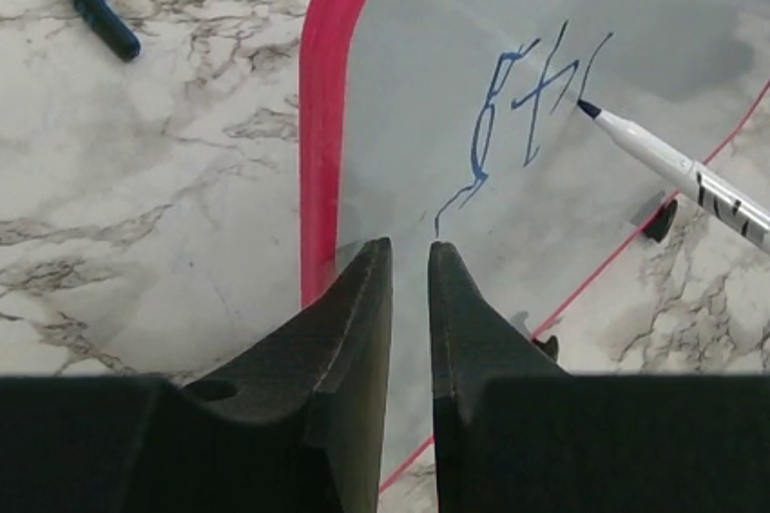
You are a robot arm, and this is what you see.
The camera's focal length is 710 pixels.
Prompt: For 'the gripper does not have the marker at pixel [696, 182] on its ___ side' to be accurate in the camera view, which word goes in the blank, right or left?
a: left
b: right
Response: a

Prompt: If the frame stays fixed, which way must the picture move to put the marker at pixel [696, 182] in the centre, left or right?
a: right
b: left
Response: b

